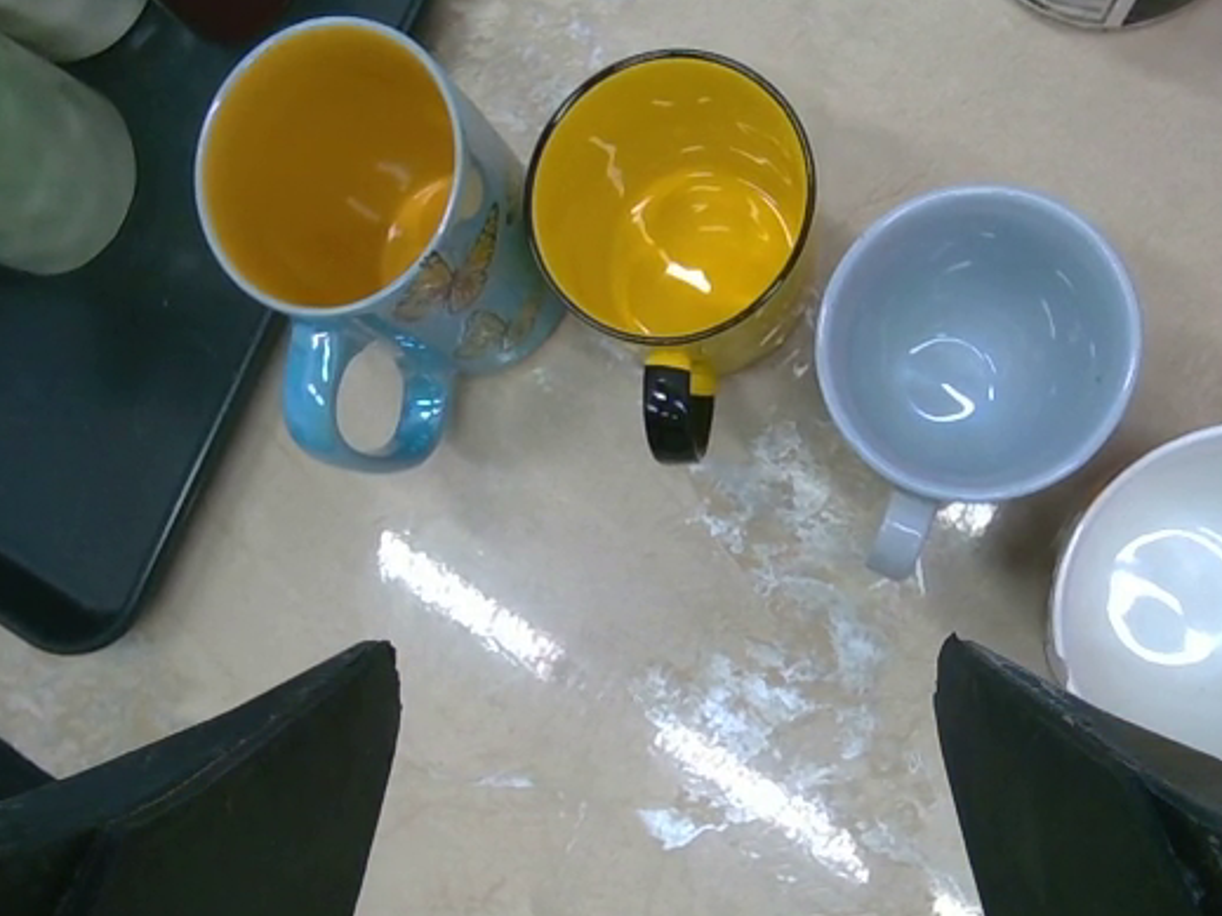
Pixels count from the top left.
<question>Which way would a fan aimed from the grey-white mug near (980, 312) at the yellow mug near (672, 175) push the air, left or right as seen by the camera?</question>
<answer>left</answer>
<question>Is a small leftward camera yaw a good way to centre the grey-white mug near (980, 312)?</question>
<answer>no</answer>
